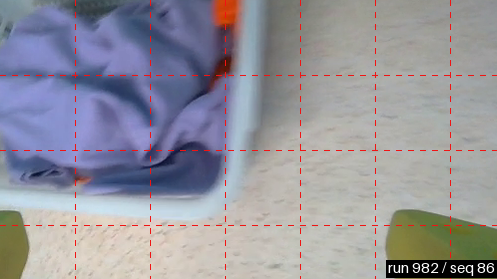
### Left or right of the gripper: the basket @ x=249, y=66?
Pretty sure it's right.

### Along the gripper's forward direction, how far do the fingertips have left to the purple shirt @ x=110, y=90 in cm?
That'd be 20.5 cm.

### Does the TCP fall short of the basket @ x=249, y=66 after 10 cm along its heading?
Yep.

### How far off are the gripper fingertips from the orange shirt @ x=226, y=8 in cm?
The fingertips are 28.1 cm from the orange shirt @ x=226, y=8.

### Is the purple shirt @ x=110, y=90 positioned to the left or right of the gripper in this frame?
Pretty sure it's left.

